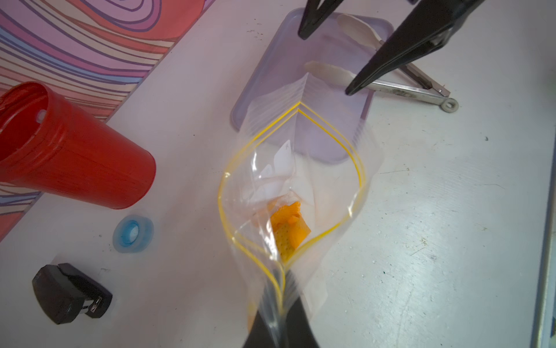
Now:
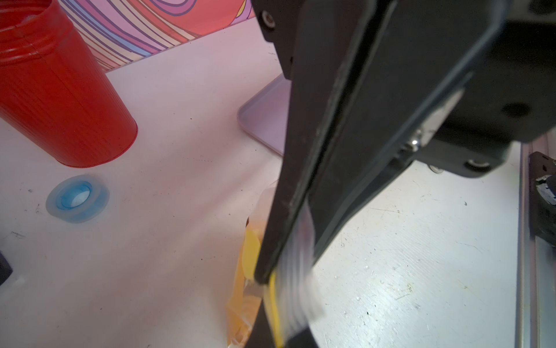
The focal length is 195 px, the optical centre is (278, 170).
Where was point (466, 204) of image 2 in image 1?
[487, 138]
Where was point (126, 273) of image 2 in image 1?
[184, 280]
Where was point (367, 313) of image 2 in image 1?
[384, 272]
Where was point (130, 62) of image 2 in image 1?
[128, 94]
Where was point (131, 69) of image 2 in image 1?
[132, 102]
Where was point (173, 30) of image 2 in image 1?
[152, 45]
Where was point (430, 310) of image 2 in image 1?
[446, 258]
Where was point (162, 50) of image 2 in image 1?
[149, 69]
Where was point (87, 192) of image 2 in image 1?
[136, 227]
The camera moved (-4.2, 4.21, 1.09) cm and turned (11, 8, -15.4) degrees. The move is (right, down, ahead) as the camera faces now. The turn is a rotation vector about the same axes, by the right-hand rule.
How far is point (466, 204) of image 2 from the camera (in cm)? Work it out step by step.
Same point in image 1: (487, 138)
Lens distortion: small
With the camera's turn undone = (487, 138) rotated by (-11, -8, 15.4) degrees = (434, 224)
Shift in x = 434 - 466 = -32 px
Pixels from centre = 434 - 278 = 156 px
Depth = (focal length * move right - pixels from centre * move ahead) / shift = (195 * (-4.2) - 156 * 1.09) / (-32) = (-819 - 170.04) / (-32) = -989.04 / (-32) = 30.9 cm
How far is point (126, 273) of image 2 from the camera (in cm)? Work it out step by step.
Same point in image 1: (184, 280)
Lens distortion: small, but non-square pixels can throw off triangulation
Estimated depth ≈ 20.7 cm
